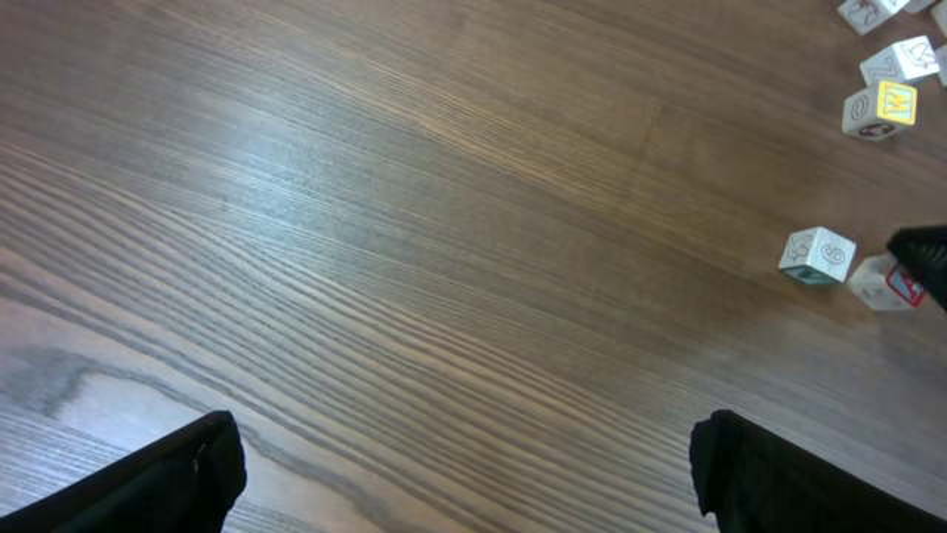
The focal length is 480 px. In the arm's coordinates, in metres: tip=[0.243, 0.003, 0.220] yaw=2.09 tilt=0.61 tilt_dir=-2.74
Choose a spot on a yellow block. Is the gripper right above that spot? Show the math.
Yellow block: at (895, 95)
Going straight down, the gripper lands at: (444, 368)
Gap right in the picture ~ 0.326 m
Gap up in the picture ~ 0.200 m
Picture right, in the arm's axes = (cos(yaw), sin(yaw)) = (cos(2.09), sin(2.09)) = (-0.496, 0.868)
Picture up, in the arm's axes = (-sin(yaw), cos(yaw)) = (-0.868, -0.496)
Move = gap right * picture right + gap up * picture up = 0.326 * (-0.496, 0.868) + 0.200 * (-0.868, -0.496) = (-0.335, 0.184) m
Target = tip + move = (0.243, 0.003) + (-0.335, 0.184) = (-0.092, 0.187) m
Length of the move = sqrt((-0.335)**2 + 0.184**2) = 0.382 m
Lined up (within 0.02 m)? 0.382 >= 0.02, so no
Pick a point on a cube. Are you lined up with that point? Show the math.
Cube: at (820, 250)
Going straight down, the gripper lands at: (444, 368)
Gap right in the picture ~ 0.256 m
Gap up in the picture ~ 0.082 m
Picture right, in the arm's axes = (cos(yaw), sin(yaw)) = (cos(2.09), sin(2.09)) = (-0.496, 0.868)
Picture up, in the arm's axes = (-sin(yaw), cos(yaw)) = (-0.868, -0.496)
Move = gap right * picture right + gap up * picture up = 0.256 * (-0.496, 0.868) + 0.082 * (-0.868, -0.496) = (-0.198, 0.182) m
Target = tip + move = (0.243, 0.003) + (-0.198, 0.182) = (0.045, 0.185) m
Length of the move = sqrt((-0.198)**2 + 0.182**2) = 0.269 m
Lined up (within 0.02 m)? 0.269 >= 0.02, so no
